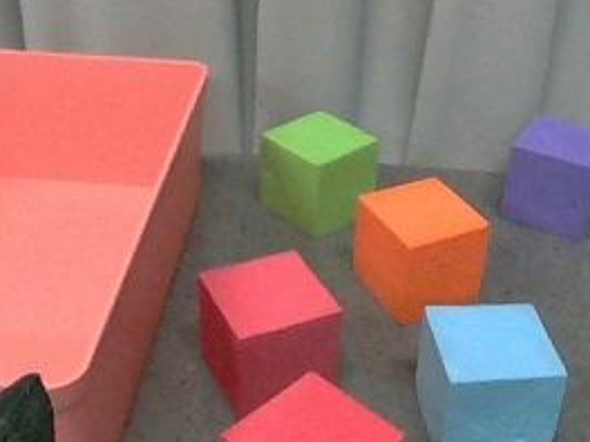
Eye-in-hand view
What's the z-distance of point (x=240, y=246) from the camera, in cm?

The z-distance from the camera to point (x=240, y=246) is 62.3 centimetres.

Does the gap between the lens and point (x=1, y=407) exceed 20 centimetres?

no

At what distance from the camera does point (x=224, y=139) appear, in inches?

The z-distance from the camera to point (x=224, y=139) is 28.7 inches.

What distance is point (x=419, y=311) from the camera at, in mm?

Point (x=419, y=311) lies at roughly 549 millimetres from the camera.

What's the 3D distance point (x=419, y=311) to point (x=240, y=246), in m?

The segment joining point (x=419, y=311) and point (x=240, y=246) has a length of 0.142 metres.

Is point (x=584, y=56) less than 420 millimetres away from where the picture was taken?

no

